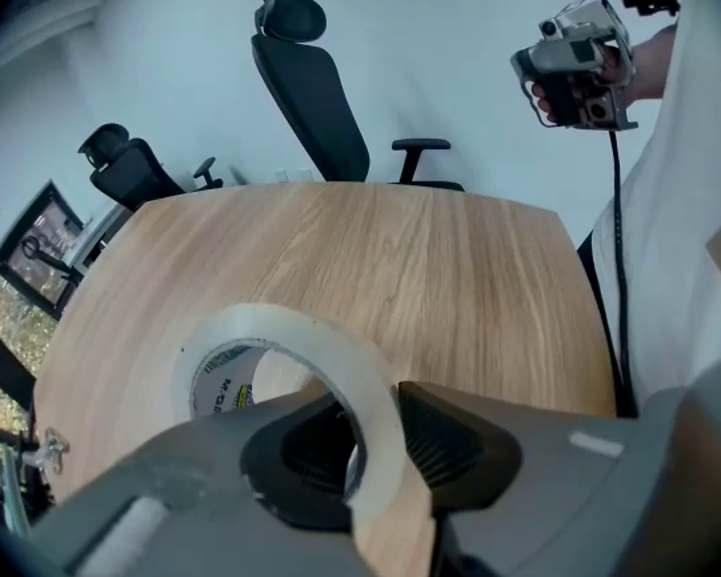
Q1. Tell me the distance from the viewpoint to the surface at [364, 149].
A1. Its depth is about 611 millimetres.

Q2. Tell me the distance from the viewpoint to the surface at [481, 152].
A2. Its depth is about 644 millimetres.

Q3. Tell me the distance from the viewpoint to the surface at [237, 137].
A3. Its depth is about 933 millimetres.

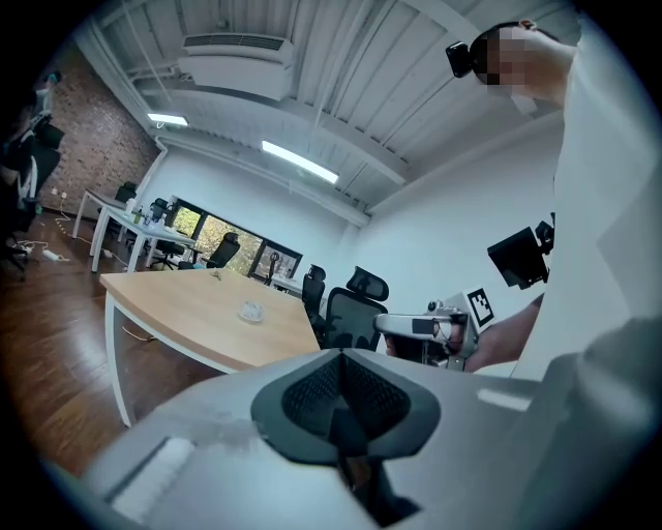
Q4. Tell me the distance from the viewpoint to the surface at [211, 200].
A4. Its depth is about 2635 millimetres.

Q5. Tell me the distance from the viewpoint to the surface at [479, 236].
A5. Its depth is about 806 millimetres.

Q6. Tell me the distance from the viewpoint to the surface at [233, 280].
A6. Its depth is about 977 millimetres.

